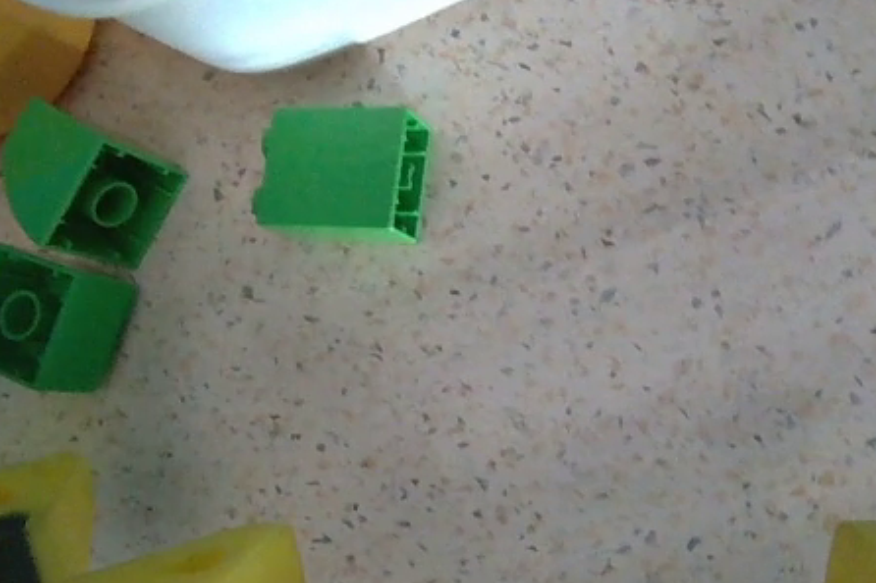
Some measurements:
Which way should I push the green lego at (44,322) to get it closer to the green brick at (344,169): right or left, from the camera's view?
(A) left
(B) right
B
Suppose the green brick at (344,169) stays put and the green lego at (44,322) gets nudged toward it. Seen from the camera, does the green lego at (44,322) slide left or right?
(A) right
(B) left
A
